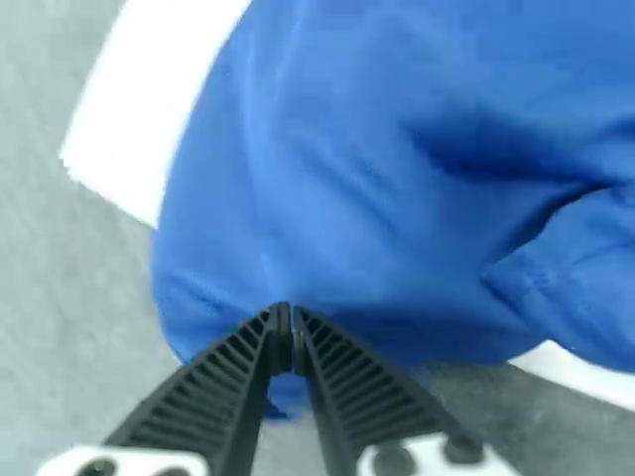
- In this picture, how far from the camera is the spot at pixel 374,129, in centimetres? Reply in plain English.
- Relative to the camera, the spot at pixel 374,129 sits at a depth of 14.9cm.
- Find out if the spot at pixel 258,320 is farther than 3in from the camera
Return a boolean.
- True
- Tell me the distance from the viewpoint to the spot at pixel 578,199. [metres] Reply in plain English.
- The distance from the camera to the spot at pixel 578,199 is 0.131m.
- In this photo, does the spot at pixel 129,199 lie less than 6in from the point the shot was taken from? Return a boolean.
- False
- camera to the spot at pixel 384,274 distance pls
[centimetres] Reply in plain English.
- The camera is separated from the spot at pixel 384,274 by 14.1cm.
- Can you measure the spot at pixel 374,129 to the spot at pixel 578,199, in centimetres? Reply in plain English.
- From the spot at pixel 374,129 to the spot at pixel 578,199 it is 6.5cm.
